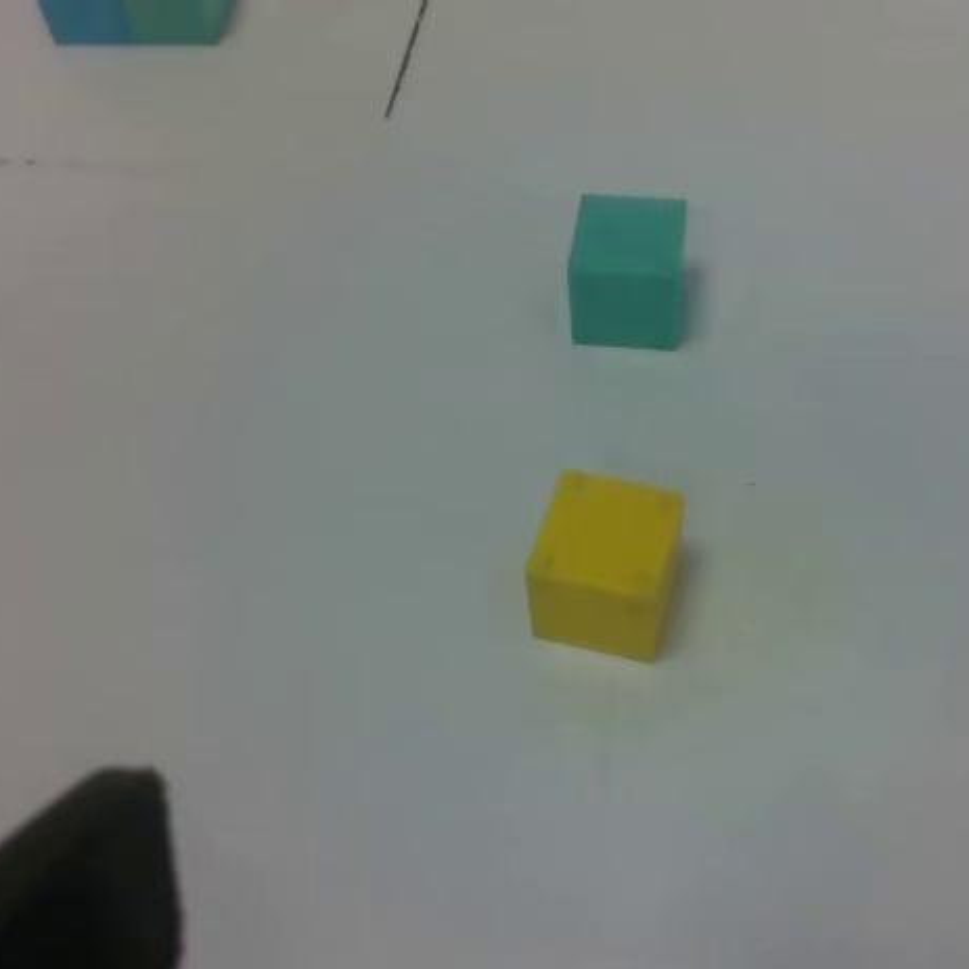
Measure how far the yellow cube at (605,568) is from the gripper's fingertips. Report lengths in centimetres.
26.1 centimetres

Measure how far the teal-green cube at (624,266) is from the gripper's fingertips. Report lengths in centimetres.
36.1 centimetres

